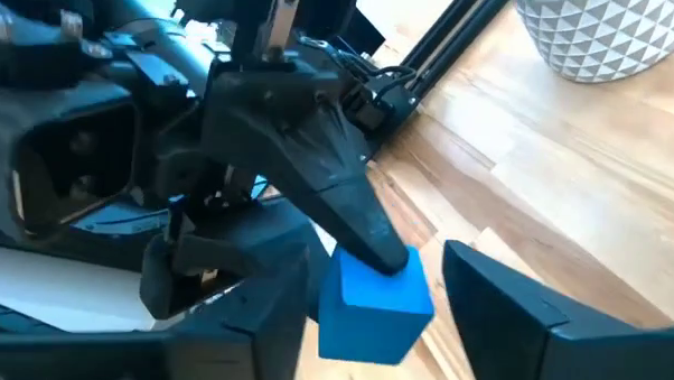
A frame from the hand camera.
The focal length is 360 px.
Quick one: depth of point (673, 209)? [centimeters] 28.1 cm.
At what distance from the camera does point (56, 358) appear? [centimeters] 3.6 cm.
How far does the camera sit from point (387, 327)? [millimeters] 107 mm.
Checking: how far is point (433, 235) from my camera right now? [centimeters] 42.7 cm.
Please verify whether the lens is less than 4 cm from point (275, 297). No.
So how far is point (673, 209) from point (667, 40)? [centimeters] 15.2 cm.
